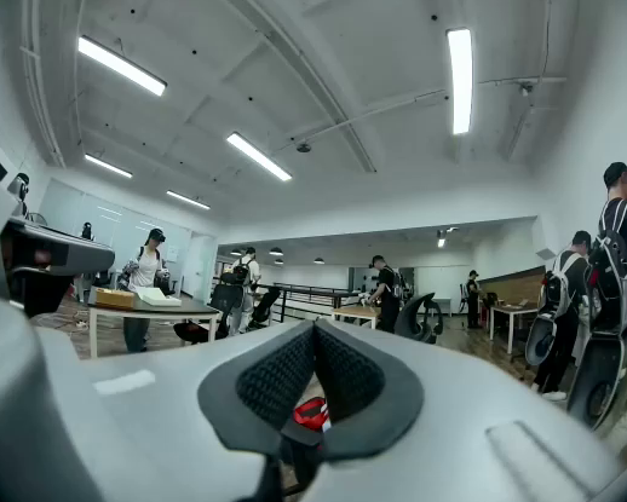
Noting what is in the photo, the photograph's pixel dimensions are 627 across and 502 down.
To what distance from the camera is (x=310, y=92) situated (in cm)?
183.5

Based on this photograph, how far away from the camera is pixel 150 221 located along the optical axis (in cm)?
416.6

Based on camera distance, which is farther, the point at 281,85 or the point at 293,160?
the point at 293,160

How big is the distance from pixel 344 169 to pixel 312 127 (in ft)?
4.187

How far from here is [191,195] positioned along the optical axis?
5137mm

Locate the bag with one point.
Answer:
[311,414]

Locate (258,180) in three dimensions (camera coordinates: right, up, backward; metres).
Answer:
(-1.492, 1.867, -4.563)

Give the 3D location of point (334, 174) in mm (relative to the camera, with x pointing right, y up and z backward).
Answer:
(483, 1724, -3892)

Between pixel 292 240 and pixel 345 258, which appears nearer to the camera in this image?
pixel 292 240

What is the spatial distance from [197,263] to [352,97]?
6708 mm

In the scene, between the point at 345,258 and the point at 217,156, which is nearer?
the point at 217,156

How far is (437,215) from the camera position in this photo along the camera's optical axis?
2.633 metres

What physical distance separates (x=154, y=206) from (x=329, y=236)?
5070 millimetres

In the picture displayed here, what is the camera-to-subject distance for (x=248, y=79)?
180.9 cm

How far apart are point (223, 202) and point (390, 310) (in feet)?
19.792

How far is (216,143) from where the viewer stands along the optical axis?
317.5 cm

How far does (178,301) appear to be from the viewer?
1.652m

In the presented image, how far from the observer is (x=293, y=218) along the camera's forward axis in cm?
434.5
